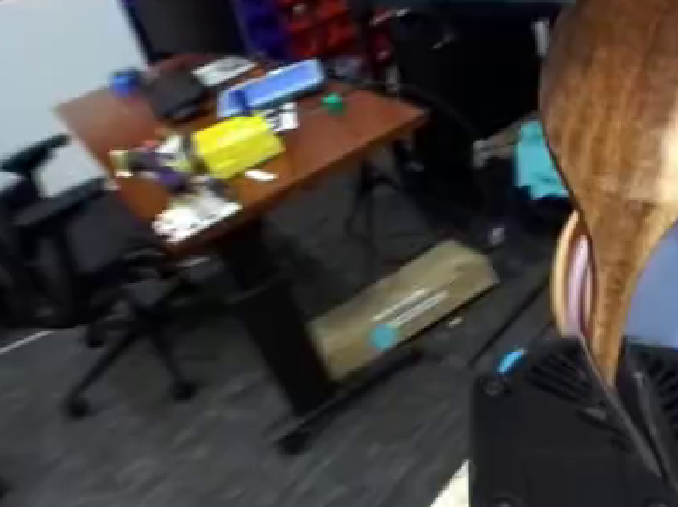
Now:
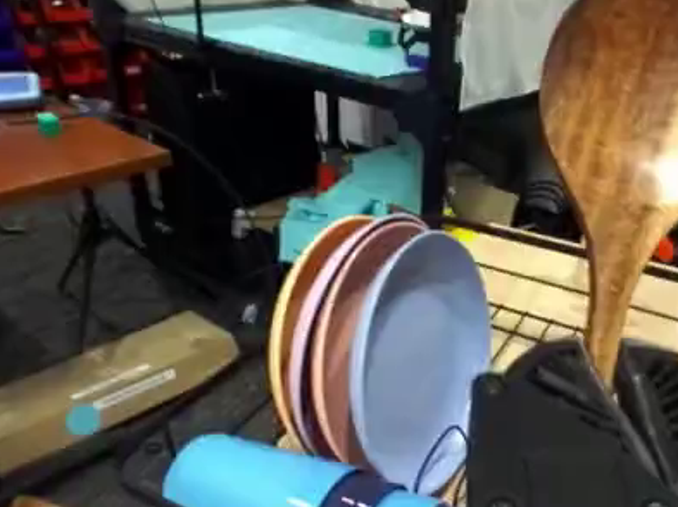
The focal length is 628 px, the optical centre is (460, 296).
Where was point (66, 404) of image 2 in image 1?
[370, 325]
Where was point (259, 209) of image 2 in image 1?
[495, 139]
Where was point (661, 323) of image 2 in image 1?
out of view
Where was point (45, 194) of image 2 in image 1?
[343, 165]
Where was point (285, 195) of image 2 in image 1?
[515, 121]
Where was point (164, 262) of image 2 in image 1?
[421, 198]
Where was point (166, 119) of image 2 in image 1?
[409, 73]
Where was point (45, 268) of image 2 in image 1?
[333, 214]
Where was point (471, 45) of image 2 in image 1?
out of view
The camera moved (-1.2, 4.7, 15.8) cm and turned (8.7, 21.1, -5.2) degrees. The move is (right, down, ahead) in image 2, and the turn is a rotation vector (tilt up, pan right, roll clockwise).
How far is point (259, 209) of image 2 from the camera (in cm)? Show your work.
Match in image 1: (495, 139)
Lens distortion: small
Corrected for the turn = (495, 139) rotated by (-8.7, -21.1, 5.2) degrees = (270, 227)
Parallax in y = 227 - 209 = 18 px
Pixels from centre = 227 - 296 = -69 px
Depth = (focal length * move down - pixels from centre * move ahead) / parallax = (628 * 4.7 - (-69) * 15.8) / 18 = (2951.6 - (-1090.2)) / 18 = 4041.8 / 18 = 224.5 cm
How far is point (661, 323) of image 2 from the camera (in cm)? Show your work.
Match in image 1: out of view, so can't triangulate
Estimated depth ~ 67.4 cm
